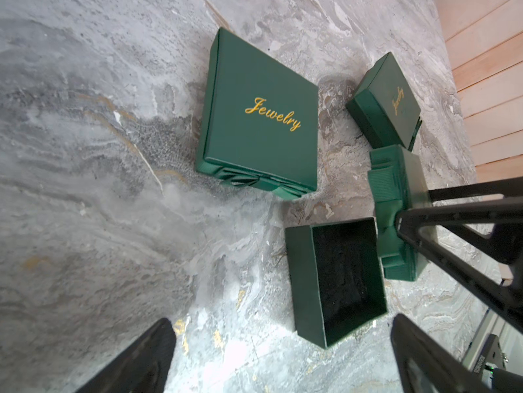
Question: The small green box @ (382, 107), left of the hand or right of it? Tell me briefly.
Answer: Right, I think.

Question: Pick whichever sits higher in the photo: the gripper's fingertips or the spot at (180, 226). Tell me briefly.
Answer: In the photo, the spot at (180, 226) appears higher than the gripper's fingertips.

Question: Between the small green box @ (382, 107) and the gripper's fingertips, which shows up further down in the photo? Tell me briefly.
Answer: In the photo, the gripper's fingertips appear further down.

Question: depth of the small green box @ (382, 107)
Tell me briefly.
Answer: Around 23 cm.

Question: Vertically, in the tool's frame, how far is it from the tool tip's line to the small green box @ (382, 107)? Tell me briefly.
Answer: A correction of 7 cm up.

